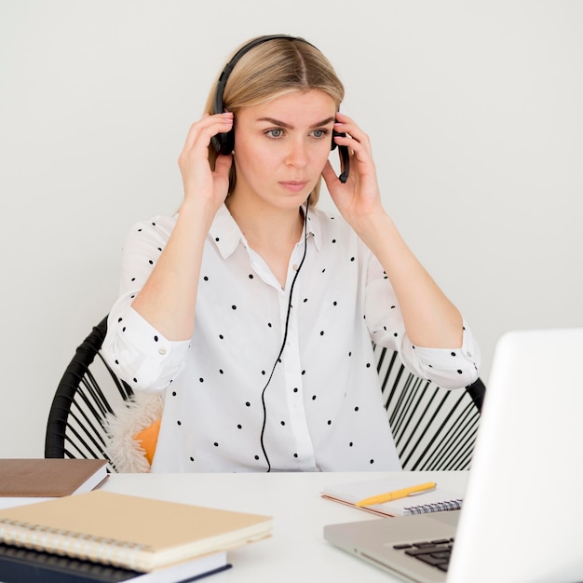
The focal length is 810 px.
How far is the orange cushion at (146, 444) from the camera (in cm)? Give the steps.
Edge pixels: (160, 418), (150, 465)
Physical span parallel to the image plane ~ 10.5 cm
Span in pixels = sqrt((160 - 150)**2 + (465 - 418)**2) = 48 px
Distance = focal length * physical span / span in pixels = 810 * 10.5 / 48 = 177.2 cm
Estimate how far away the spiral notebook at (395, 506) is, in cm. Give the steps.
Edge pixels: (322, 497), (466, 483)
Physical span parallel to the image plane ~ 20.0 cm
Span in pixels = sqrt((466 - 322)**2 + (497 - 483)**2) = 145 px
Distance = focal length * physical span / span in pixels = 810 * 20.0 / 145 = 111.7 cm
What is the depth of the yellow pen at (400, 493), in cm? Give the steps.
Edge pixels: (355, 505), (436, 485)
Physical span parallel to the image plane ~ 11.6 cm
Span in pixels = sqrt((436 - 355)**2 + (505 - 485)**2) = 83 px
Distance = focal length * physical span / span in pixels = 810 * 11.6 / 83 = 113.2 cm
